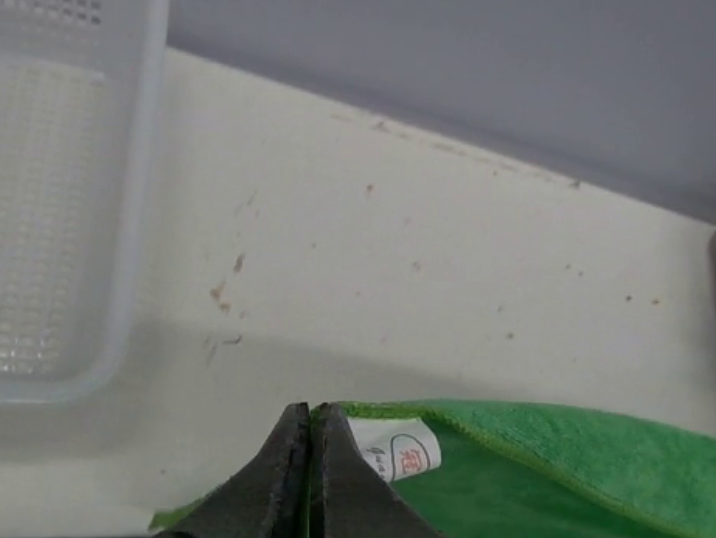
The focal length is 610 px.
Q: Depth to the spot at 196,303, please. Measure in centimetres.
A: 46.9 cm
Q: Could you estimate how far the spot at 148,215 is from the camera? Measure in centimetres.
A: 48.6 cm
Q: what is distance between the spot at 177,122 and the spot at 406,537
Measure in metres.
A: 0.515 m
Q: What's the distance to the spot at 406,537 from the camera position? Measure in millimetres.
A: 71 mm
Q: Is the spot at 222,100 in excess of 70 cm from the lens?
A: no
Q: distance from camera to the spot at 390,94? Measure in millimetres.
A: 606 mm
